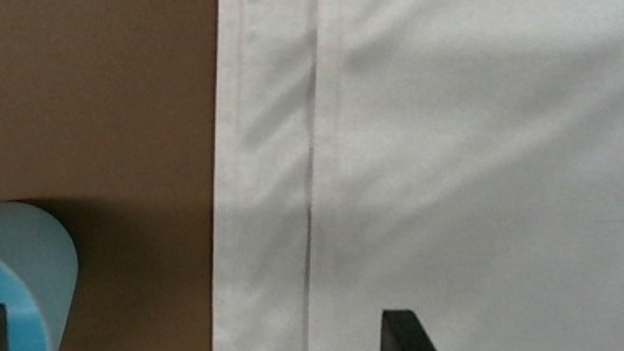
Scanning this image left to right, as in English, would you reach the cloth at (486, 122) after or before the centre?

After

If this photo were rotated 180 degrees, would the blue cup at (9, 255) end up right of centre?

Yes

